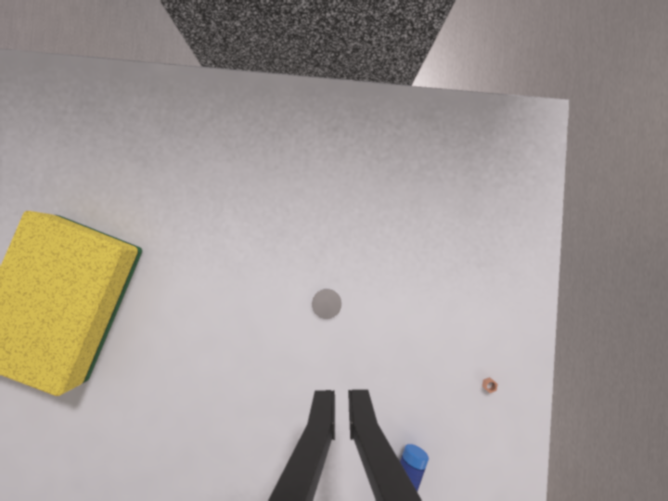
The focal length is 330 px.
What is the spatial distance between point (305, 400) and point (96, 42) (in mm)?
1243

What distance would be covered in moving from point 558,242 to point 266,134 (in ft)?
0.82

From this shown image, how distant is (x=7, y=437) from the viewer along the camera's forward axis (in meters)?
0.25

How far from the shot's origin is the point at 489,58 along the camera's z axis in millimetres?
1017

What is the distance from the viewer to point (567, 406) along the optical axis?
1002 mm

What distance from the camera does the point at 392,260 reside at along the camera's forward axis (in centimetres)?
25.9

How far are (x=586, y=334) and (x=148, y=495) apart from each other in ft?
3.92

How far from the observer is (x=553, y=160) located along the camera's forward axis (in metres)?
0.27

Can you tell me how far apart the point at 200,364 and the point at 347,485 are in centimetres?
14.8

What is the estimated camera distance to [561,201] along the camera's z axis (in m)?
0.26

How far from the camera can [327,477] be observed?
0.25 meters

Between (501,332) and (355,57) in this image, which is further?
(355,57)

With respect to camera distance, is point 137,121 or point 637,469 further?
point 637,469

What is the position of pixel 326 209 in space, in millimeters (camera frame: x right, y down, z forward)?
(-6, -33, 258)

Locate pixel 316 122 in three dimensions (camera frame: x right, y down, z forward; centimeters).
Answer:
(-1.4, -10.1, 25.9)

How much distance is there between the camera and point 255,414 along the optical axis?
0.25m

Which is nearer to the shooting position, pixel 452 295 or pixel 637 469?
pixel 452 295
